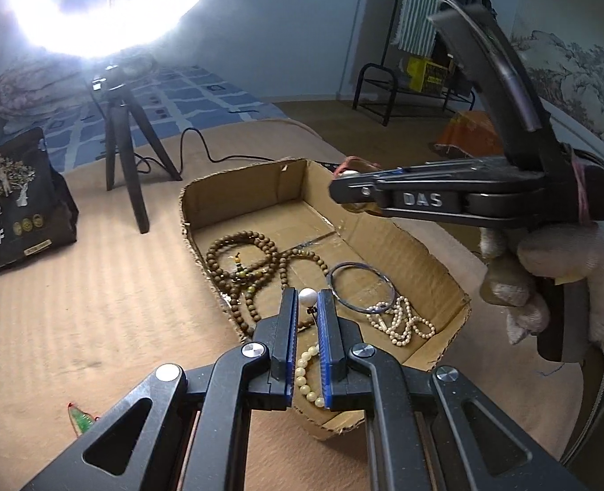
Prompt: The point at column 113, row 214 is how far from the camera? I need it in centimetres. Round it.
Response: 31 cm

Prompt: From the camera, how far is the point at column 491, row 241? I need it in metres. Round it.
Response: 0.12 m

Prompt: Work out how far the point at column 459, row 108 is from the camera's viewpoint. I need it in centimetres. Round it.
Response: 251 cm

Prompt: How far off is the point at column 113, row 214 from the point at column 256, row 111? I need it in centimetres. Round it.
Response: 48 cm

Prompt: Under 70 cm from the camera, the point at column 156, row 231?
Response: yes

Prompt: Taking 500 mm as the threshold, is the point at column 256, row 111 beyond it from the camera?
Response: yes

